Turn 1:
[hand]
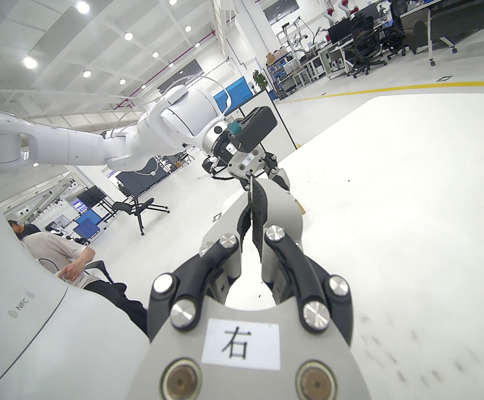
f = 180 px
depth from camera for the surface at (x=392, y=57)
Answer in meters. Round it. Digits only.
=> 3.7
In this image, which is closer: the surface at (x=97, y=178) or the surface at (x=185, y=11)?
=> surface at (x=185, y=11)
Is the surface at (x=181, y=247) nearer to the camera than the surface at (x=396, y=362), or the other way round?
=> surface at (x=396, y=362)
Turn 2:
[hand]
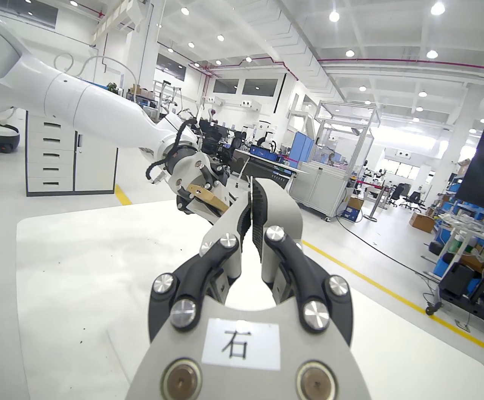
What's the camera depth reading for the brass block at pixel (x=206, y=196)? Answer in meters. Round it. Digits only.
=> 0.2
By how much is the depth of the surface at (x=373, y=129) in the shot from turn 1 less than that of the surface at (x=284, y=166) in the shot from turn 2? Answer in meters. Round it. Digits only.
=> 3.0
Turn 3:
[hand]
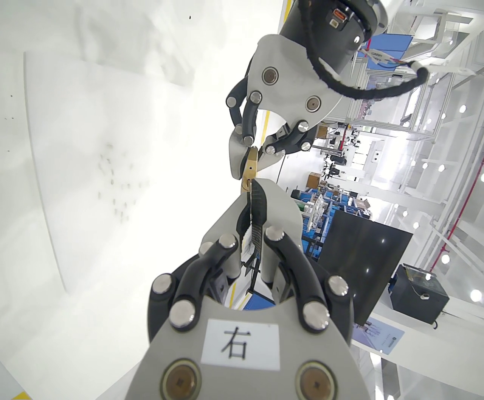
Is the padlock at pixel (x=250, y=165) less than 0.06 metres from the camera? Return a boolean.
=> false
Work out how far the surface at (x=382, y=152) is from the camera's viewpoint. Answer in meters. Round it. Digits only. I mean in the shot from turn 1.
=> 0.3
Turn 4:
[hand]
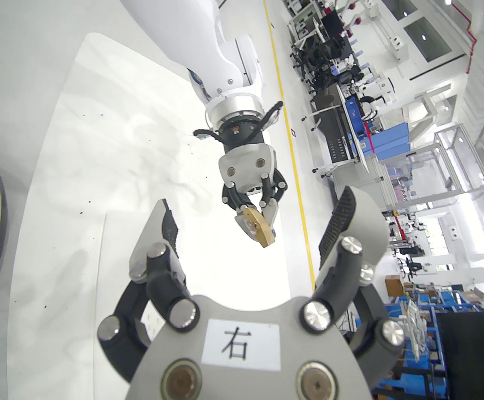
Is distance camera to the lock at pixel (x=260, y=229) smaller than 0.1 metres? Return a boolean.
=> false
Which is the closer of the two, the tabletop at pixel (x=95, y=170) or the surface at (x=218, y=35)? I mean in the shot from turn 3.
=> tabletop at pixel (x=95, y=170)
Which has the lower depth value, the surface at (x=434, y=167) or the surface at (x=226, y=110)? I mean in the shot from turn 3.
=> surface at (x=226, y=110)
